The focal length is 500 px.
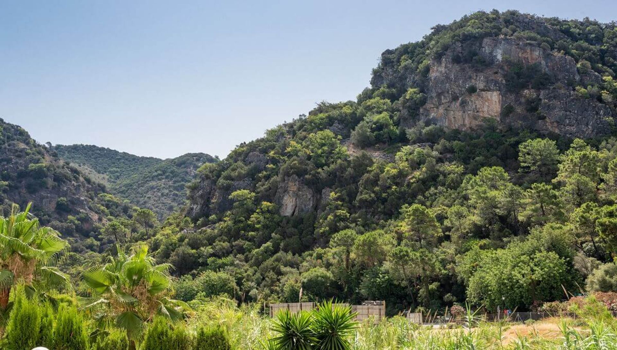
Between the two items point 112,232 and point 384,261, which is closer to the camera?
point 384,261

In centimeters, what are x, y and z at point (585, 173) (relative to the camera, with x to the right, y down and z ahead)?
(2576, -13, 4638)

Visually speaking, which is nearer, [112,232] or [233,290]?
[233,290]

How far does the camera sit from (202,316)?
16.5 meters

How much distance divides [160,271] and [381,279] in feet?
116

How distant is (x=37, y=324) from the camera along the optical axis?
12617mm

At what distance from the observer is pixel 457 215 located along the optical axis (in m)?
50.6

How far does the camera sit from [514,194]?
4712 centimetres

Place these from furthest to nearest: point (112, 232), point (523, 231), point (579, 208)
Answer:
point (112, 232) → point (523, 231) → point (579, 208)

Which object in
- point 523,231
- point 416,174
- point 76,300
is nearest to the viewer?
point 76,300

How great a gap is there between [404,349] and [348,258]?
40.9 metres

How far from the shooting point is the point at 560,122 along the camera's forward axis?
69312mm

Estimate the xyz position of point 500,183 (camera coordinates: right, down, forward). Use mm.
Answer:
(20962, 928, 54375)

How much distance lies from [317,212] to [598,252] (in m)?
40.7

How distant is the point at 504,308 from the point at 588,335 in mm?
22801

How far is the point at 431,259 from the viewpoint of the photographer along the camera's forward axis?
4438 cm

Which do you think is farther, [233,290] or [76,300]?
[233,290]

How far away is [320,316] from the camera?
13781 millimetres

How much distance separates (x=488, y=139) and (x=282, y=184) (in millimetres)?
31328

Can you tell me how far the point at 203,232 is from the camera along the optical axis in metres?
74.2

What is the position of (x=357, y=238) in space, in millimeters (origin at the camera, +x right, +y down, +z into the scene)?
(5182, 6667, 52406)

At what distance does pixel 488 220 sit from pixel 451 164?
19653 millimetres

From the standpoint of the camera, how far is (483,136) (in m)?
74.2
